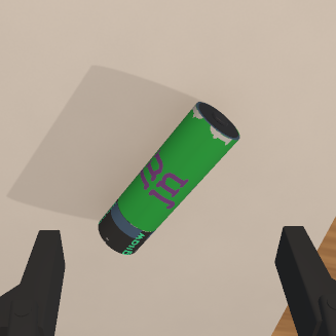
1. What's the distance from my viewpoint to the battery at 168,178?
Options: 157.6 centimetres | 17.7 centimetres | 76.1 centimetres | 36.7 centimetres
17.7 centimetres
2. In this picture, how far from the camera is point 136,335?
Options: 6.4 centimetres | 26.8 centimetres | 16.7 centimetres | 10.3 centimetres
26.8 centimetres
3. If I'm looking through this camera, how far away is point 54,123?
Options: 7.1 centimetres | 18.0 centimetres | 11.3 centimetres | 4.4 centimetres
18.0 centimetres
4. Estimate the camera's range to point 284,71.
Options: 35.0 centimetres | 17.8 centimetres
17.8 centimetres
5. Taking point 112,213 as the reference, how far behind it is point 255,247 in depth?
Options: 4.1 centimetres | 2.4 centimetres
4.1 centimetres
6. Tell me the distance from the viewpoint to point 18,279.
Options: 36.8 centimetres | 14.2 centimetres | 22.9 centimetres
22.9 centimetres
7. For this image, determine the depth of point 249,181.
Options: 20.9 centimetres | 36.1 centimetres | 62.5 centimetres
20.9 centimetres
